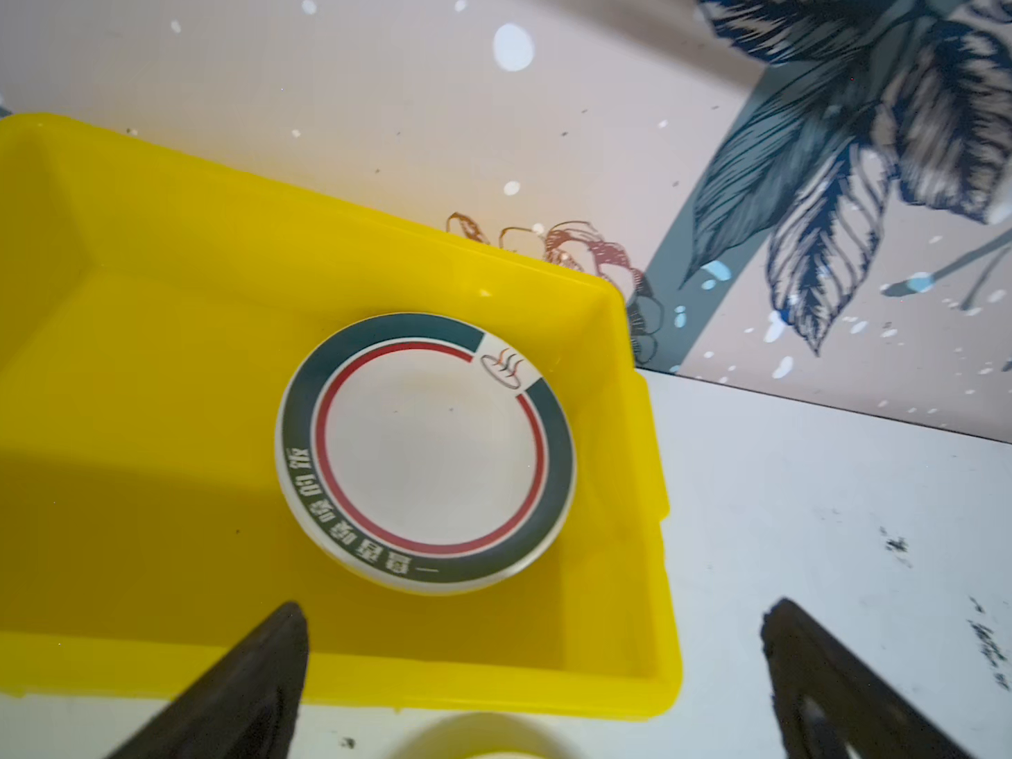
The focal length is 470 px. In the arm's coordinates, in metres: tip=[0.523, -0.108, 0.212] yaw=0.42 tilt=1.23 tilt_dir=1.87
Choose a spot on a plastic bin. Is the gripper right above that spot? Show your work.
Plastic bin: pixel (87, 239)
Spot straight below the gripper: (435, 709)
Offset right in the image ≈ -0.242 m
Offset up in the image ≈ 0.228 m
Image right, in the arm's axes = (cos(yaw), sin(yaw)) = (cos(0.42), sin(0.42)) = (0.913, 0.408)
Image up, in the arm's axes = (-sin(yaw), cos(yaw)) = (-0.408, 0.913)
Move = offset right × image right + offset up × image up = -0.242 × (0.913, 0.408) + 0.228 × (-0.408, 0.913) = (-0.314, 0.109) m
New position = tip + move = (0.523, -0.108) + (-0.314, 0.109) = (0.209, 0.001) m
Distance to move = √((-0.314)² + 0.109²) = 0.332 m
Lined up (within 0.02 m)? 0.332 ≥ 0.02, so no
